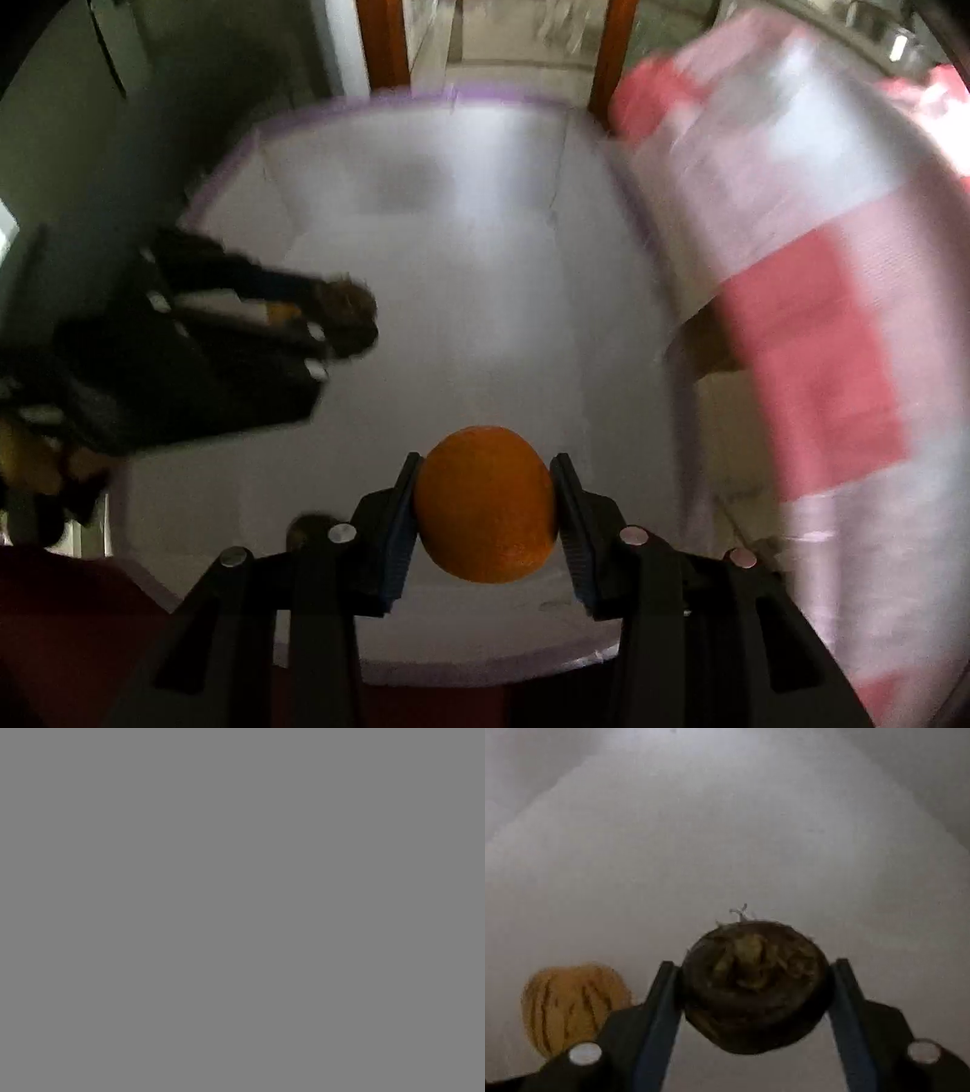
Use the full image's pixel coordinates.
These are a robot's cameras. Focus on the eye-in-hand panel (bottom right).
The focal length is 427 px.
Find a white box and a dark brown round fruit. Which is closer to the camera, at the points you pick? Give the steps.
White box: pixel (688, 801), depth ≈ 21.0 cm
Dark brown round fruit: pixel (755, 983), depth ≈ 10.7 cm
Depths: 10.7 < 21.0
Closer to the camera: dark brown round fruit
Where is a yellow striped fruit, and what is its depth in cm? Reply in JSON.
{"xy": [570, 1006], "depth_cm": 13.4}
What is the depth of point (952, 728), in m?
0.175
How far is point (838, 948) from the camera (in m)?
0.190
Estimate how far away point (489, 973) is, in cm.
17.1
